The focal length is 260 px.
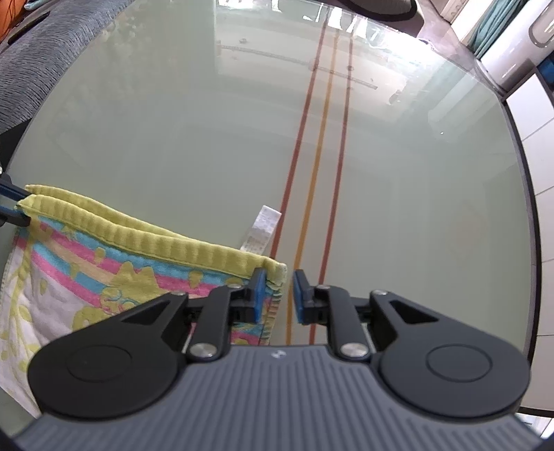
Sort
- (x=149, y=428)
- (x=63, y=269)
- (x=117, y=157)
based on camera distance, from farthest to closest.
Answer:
1. (x=117, y=157)
2. (x=63, y=269)
3. (x=149, y=428)

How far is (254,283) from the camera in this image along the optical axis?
0.383 feet

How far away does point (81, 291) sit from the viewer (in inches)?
6.20

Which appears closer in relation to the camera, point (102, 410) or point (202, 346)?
point (102, 410)

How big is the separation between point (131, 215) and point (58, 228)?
75 mm

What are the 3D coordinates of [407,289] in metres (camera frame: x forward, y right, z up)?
(0.236, 0.128, -0.065)

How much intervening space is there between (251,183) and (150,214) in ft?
0.327

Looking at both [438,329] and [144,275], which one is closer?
[438,329]

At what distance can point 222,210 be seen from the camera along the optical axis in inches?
9.06

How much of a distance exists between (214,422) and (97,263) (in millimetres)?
190

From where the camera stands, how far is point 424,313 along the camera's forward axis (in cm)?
7.3

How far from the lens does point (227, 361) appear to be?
5.5 cm

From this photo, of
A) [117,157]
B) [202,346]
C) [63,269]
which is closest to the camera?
[202,346]

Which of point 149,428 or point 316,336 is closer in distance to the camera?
point 149,428

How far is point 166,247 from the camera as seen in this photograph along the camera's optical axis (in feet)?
0.613

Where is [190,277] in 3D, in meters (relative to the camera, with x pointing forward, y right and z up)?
(0.183, -0.067, -0.039)

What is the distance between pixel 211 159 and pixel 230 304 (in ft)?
0.594

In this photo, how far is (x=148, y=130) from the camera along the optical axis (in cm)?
24.1

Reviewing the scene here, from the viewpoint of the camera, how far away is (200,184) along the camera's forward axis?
0.233 m

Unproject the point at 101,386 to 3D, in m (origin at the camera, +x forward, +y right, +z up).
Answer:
(0.038, -0.039, -0.036)

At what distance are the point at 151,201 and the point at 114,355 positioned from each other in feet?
0.637

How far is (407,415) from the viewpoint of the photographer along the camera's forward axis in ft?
0.117

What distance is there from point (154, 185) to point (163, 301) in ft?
0.570
